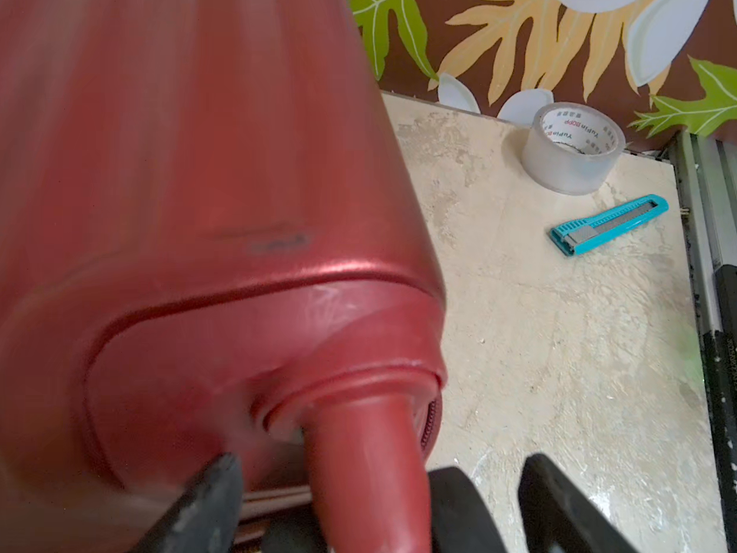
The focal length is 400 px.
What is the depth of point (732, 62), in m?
0.430
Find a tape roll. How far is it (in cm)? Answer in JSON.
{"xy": [554, 156], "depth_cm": 41.7}
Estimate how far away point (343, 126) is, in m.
0.108
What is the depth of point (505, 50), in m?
0.509
